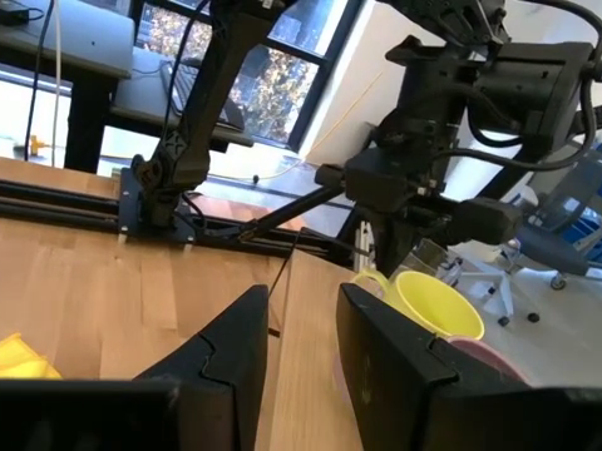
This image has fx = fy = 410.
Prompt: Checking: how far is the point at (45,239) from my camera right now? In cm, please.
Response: 55.7 cm or so.

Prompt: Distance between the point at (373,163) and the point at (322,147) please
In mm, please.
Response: Roughly 3209 mm.

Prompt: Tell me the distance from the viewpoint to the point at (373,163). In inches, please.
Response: It's about 13.9 in away.

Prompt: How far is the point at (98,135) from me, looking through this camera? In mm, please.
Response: That's 907 mm.

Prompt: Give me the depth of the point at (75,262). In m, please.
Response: Roughly 0.548 m.

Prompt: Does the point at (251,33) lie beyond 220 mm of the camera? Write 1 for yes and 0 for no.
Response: 1

